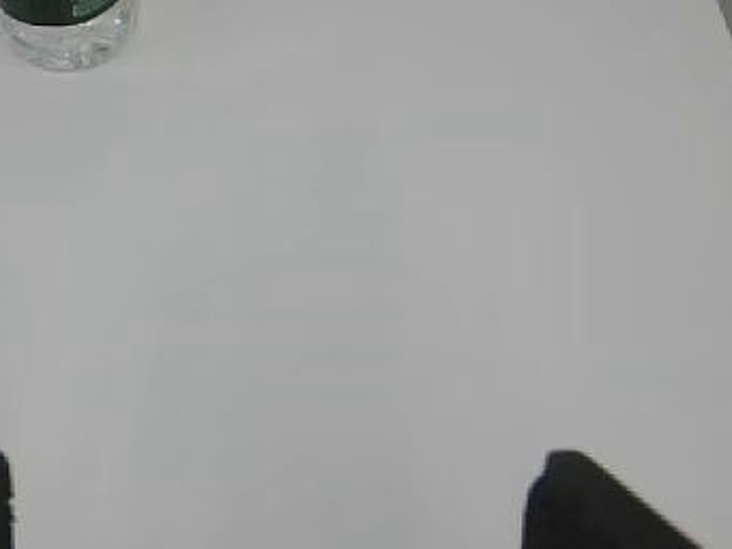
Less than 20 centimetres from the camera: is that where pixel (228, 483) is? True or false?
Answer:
False
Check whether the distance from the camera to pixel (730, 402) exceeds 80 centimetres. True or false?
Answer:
False
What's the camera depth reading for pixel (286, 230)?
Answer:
42.7 centimetres
